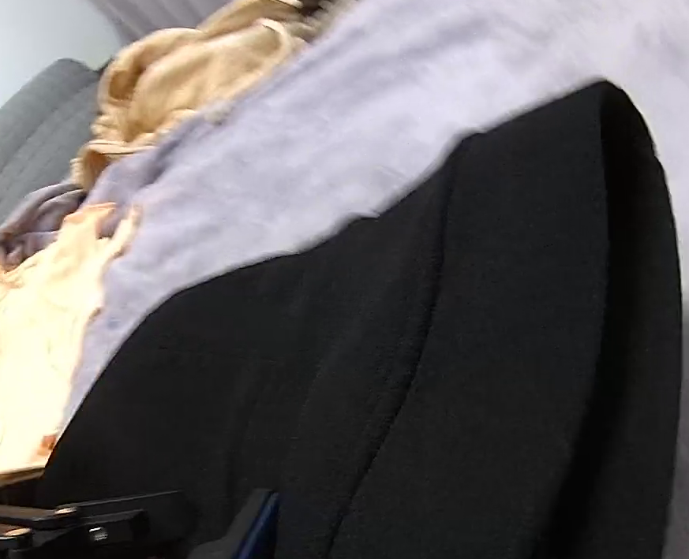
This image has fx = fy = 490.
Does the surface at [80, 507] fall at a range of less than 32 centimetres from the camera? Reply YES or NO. YES
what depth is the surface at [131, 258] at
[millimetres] The camera is 557 millimetres from the surface at [131, 258].
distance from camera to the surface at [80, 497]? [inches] Roughly 7.4 inches.
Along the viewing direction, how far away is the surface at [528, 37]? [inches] It's roughly 14.1 inches from the lens.
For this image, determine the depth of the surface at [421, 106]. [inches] I'd estimate 14.2 inches.
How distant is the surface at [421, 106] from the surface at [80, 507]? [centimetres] Best guess: 34.3 centimetres.
